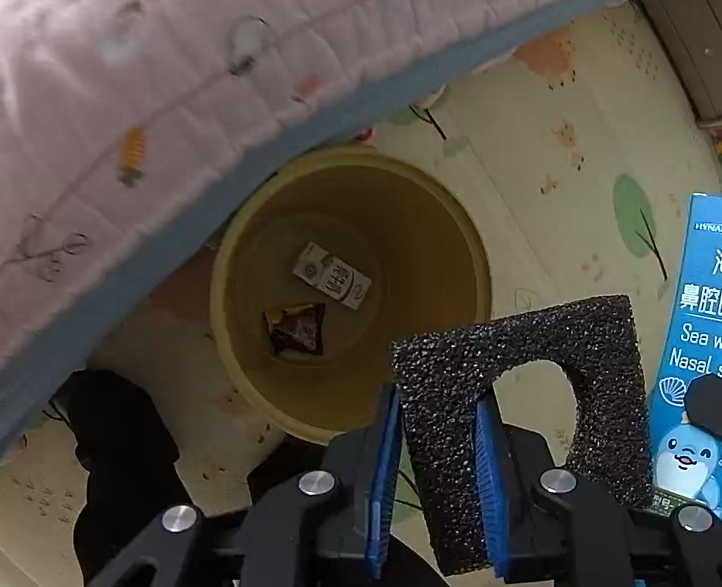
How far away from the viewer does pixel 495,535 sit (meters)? 0.070 m
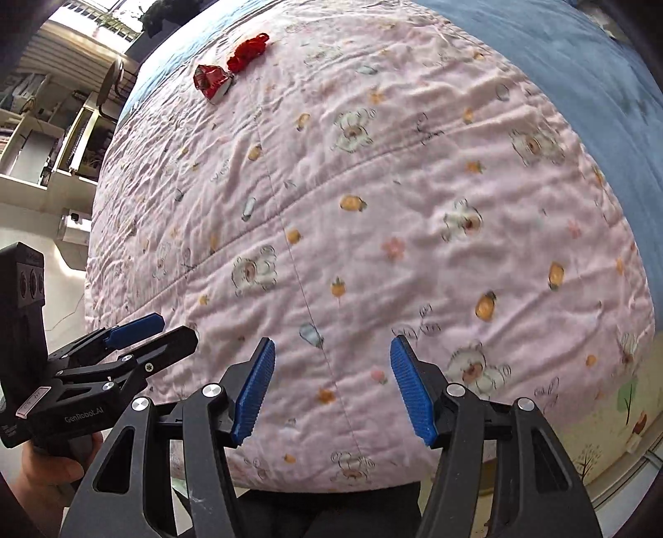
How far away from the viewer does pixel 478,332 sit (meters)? 0.173 m
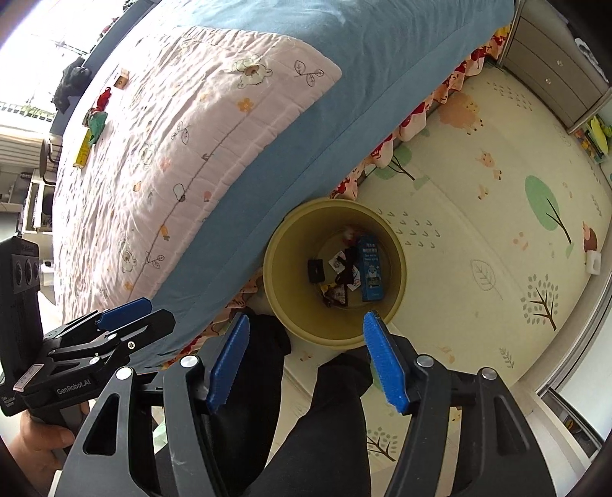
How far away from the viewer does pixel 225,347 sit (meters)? 0.090 m
